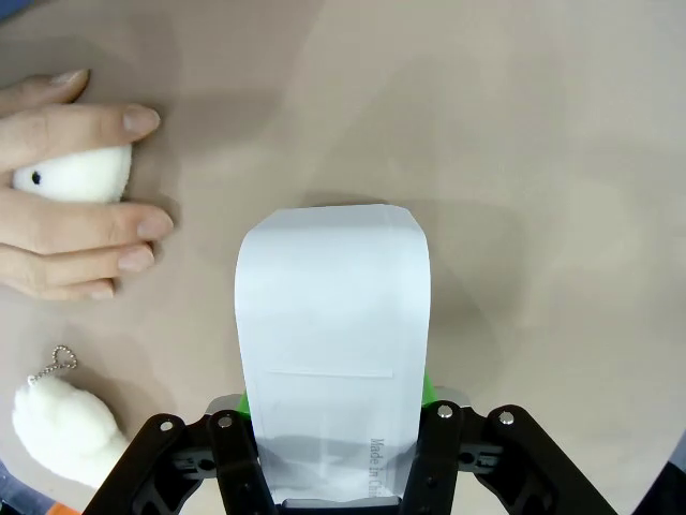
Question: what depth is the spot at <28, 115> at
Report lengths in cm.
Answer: Approximately 10.1 centimeters.

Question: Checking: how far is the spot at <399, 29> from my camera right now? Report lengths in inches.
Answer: Approximately 5.1 inches.

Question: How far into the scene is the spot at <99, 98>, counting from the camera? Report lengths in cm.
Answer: Approximately 14.4 centimeters.

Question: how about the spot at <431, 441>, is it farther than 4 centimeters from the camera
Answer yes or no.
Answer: Yes.

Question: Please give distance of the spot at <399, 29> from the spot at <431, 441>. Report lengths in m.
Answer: Approximately 0.140 meters.

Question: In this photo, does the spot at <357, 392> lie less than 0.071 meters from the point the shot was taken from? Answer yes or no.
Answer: No.

